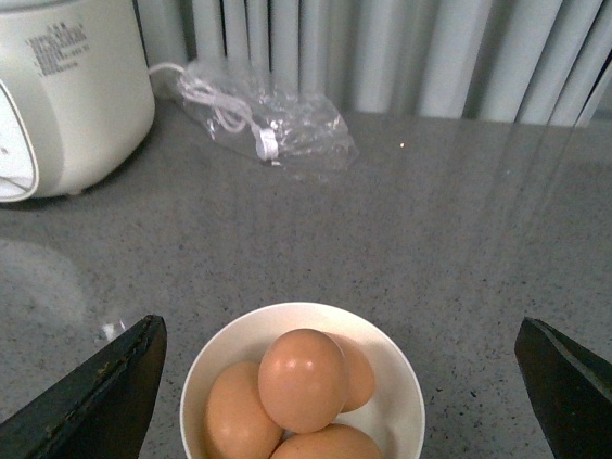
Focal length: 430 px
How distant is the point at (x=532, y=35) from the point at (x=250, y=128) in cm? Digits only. 35.2
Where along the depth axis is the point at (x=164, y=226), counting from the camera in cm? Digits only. 38.1
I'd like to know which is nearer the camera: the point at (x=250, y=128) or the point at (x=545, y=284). point at (x=545, y=284)
